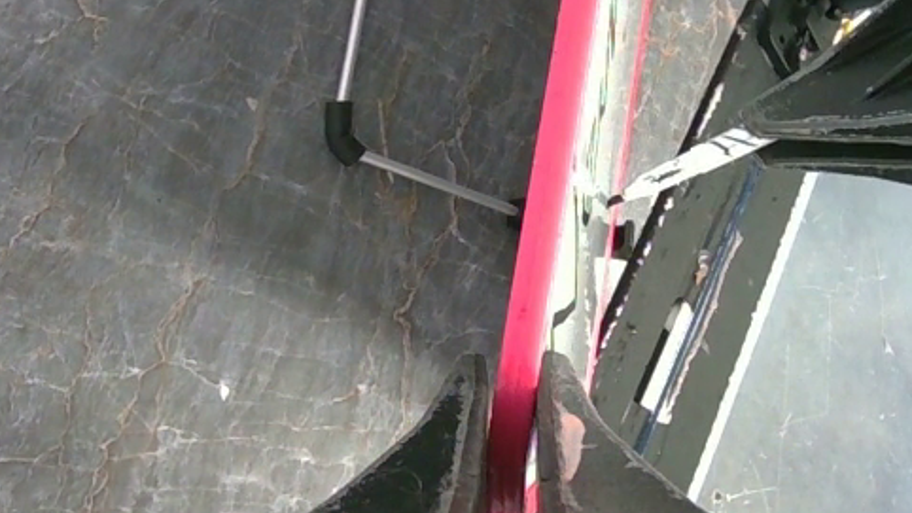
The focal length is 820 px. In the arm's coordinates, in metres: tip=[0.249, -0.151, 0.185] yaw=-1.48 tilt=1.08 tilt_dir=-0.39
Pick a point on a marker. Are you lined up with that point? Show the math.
Marker: pixel (740, 141)
Spot straight below the gripper: (178, 331)
Offset right in the image ≈ 0.145 m
Offset up in the image ≈ 0.065 m
Image right, in the arm's axes = (cos(yaw), sin(yaw)) = (cos(-1.48), sin(-1.48)) = (0.091, -0.996)
Image up, in the arm's axes = (-sin(yaw), cos(yaw)) = (0.996, 0.091)
Move = offset right × image right + offset up × image up = 0.145 × (0.091, -0.996) + 0.065 × (0.996, 0.091) = (0.078, -0.139) m
Target = tip + move = (0.249, -0.151) + (0.078, -0.139) = (0.327, -0.290) m
Distance to move = √(0.078² + (-0.139)²) = 0.159 m
Lined up (within 0.02 m)? 0.159 ≥ 0.02, so no
